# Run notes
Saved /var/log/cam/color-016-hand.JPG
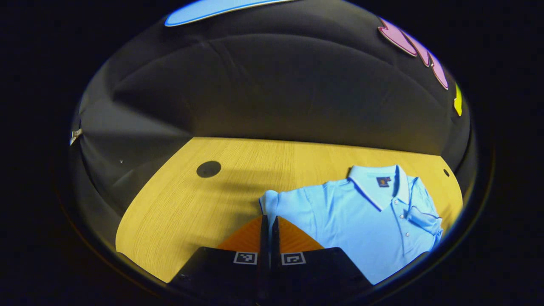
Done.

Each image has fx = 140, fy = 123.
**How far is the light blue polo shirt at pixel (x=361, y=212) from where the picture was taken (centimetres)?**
17 centimeters

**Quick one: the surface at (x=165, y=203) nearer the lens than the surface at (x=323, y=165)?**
Yes

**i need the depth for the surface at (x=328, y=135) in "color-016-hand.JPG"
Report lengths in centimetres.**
29 centimeters

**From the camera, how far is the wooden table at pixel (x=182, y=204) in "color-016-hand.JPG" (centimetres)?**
18 centimeters

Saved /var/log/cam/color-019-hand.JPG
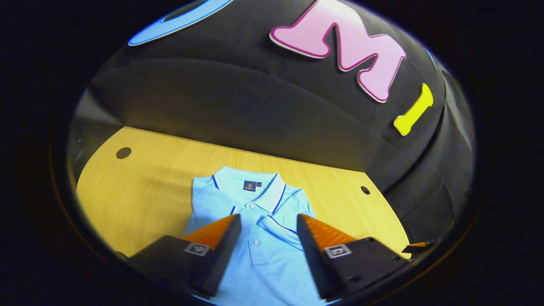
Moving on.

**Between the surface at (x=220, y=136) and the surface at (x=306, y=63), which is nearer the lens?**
The surface at (x=306, y=63)

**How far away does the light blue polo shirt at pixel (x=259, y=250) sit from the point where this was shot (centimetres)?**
17 centimeters

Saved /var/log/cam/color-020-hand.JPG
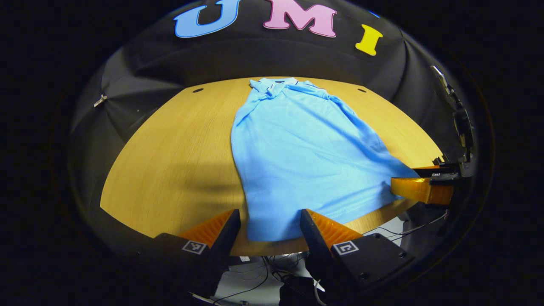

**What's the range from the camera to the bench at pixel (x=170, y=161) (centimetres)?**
20 centimeters

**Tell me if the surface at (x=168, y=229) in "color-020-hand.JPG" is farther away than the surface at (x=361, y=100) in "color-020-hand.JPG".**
No

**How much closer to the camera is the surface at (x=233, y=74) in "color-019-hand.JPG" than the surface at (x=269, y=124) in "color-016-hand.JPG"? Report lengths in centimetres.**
9 centimeters

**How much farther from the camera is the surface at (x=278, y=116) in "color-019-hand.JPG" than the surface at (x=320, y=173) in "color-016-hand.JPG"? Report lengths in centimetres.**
4 centimeters

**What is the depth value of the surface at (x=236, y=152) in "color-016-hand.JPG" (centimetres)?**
29 centimeters

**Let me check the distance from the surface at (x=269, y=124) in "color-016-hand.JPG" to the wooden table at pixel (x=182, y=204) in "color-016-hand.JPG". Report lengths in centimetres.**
24 centimeters

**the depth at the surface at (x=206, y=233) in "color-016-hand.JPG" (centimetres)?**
15 centimeters

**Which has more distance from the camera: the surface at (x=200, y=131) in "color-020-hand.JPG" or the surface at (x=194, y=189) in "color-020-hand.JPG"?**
The surface at (x=200, y=131) in "color-020-hand.JPG"

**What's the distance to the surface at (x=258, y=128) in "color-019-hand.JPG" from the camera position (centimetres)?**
31 centimeters

